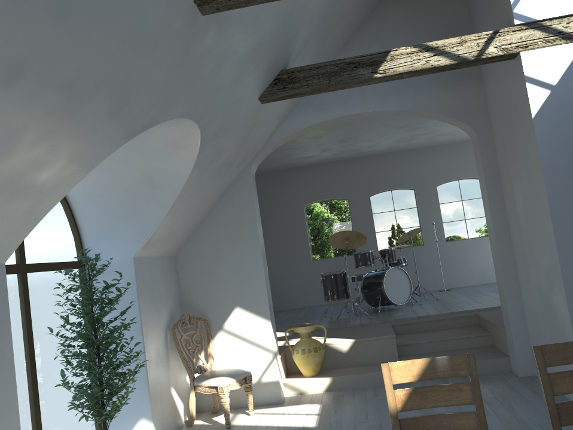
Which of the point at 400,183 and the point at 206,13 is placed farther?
the point at 400,183

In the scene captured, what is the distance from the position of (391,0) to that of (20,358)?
5.22m

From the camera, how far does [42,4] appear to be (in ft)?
6.93

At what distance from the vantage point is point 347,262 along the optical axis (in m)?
11.1

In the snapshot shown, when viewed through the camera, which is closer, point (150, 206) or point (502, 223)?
point (150, 206)

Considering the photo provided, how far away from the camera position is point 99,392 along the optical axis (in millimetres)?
4209

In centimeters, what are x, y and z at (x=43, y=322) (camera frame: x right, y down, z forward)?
(-200, 89, 439)

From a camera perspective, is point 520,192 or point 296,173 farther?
point 296,173

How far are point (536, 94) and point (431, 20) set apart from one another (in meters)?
1.91

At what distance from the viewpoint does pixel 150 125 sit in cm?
355

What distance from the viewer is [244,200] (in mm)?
6166

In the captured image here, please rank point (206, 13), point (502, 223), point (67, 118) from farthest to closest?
point (502, 223), point (206, 13), point (67, 118)

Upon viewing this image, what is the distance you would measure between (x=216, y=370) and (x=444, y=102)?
3867 millimetres

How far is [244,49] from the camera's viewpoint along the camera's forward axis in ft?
12.9

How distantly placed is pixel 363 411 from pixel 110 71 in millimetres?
4028

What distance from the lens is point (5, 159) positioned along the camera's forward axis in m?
2.57

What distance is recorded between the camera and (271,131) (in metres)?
6.01

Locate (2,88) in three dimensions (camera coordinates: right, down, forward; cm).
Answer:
(-120, -54, 224)

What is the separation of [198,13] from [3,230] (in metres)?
1.66

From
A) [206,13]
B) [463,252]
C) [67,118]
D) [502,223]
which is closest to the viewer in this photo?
[67,118]

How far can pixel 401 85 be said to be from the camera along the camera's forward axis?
19.7ft

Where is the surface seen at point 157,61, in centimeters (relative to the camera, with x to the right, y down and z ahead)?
(-75, -90, 308)

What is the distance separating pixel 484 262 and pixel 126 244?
7919mm
